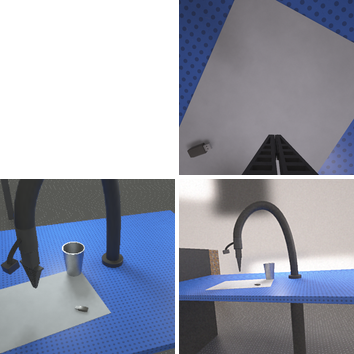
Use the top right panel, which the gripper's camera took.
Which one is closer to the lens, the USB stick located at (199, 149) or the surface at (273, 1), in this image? The surface at (273, 1) is nearer the lens.
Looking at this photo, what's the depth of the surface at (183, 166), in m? The surface at (183, 166) sits about 0.225 m away.
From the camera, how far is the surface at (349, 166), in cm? About 21.2 cm from the camera.
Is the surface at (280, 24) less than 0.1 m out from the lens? nope
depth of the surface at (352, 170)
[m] Roughly 0.213 m from the viewpoint.
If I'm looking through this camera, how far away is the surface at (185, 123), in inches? Its depth is about 8.4 in.
